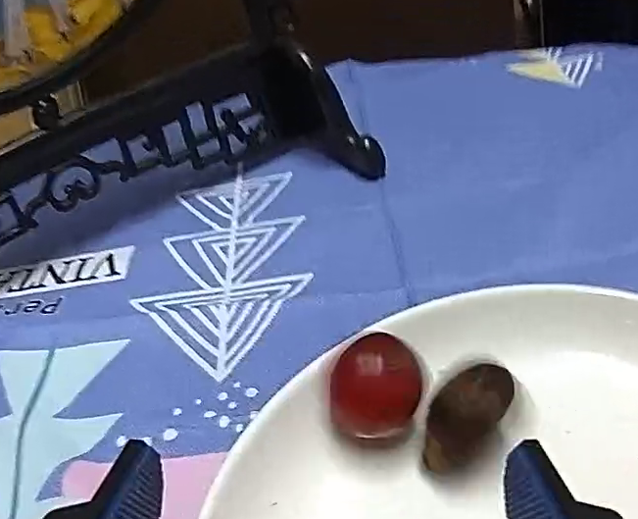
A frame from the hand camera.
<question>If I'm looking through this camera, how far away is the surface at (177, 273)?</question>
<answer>14.1 in.</answer>
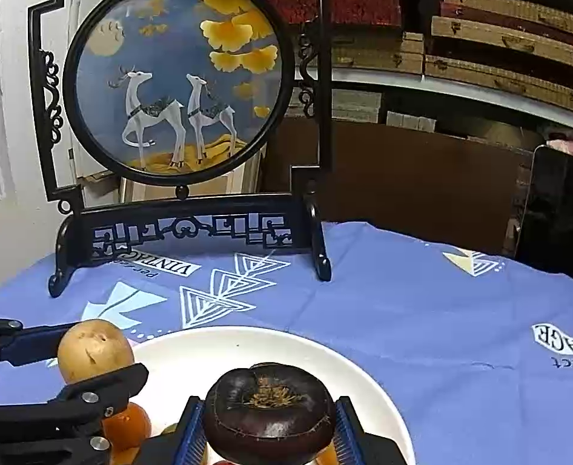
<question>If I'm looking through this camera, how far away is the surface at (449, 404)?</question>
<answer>10.7 in.</answer>
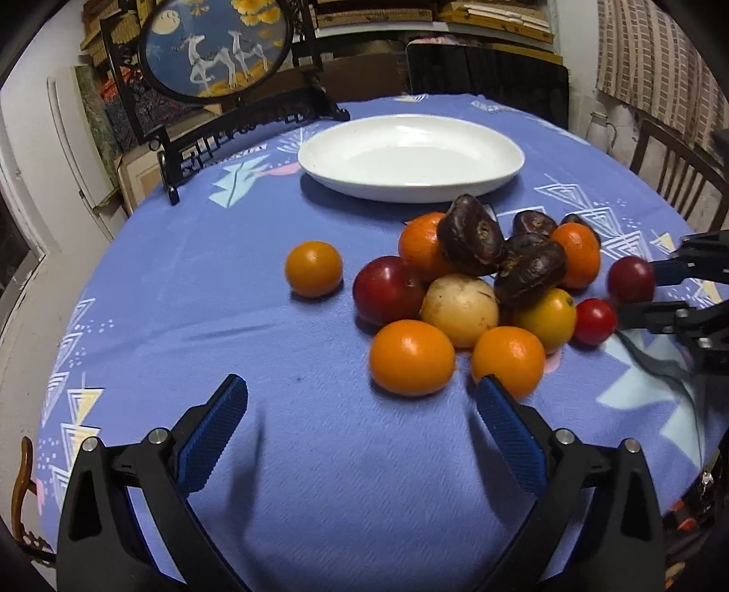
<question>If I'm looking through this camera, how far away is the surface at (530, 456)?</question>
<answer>2.5 in.</answer>
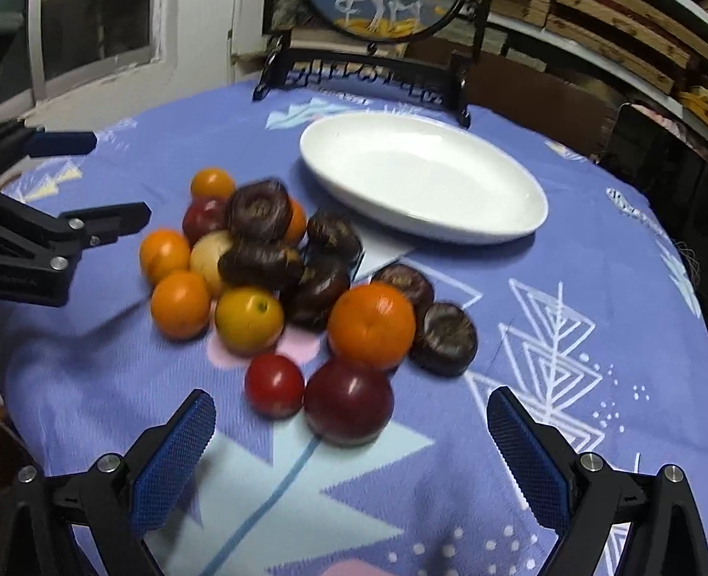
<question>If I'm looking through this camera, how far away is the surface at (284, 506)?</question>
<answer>4.7 in.</answer>
